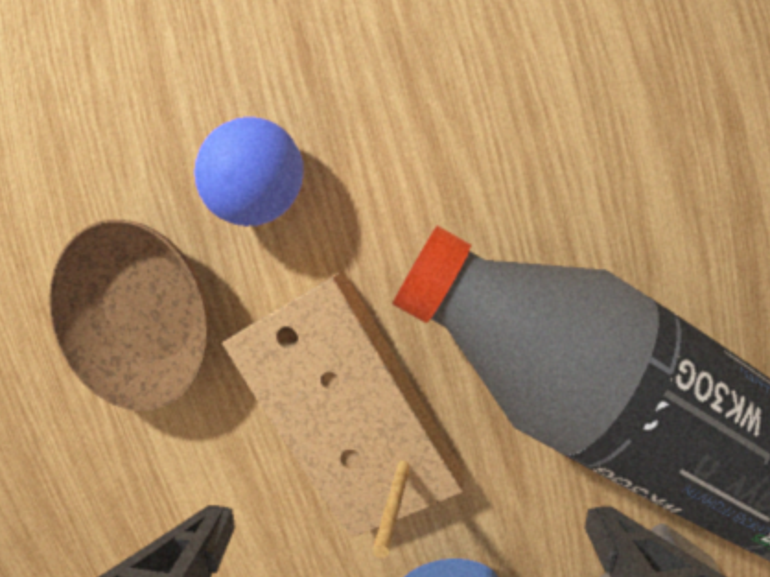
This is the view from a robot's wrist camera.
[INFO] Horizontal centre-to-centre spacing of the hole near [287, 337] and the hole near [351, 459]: 5 cm
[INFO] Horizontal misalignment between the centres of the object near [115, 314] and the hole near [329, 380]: 9 cm
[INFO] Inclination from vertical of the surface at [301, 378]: 90°
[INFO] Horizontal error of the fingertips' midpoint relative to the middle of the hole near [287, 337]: 6 cm
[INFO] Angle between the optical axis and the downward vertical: 14°
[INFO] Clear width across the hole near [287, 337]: 1 cm
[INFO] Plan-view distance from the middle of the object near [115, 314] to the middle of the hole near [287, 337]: 7 cm
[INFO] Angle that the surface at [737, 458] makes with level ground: 9°
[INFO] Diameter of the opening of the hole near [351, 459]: 1 cm
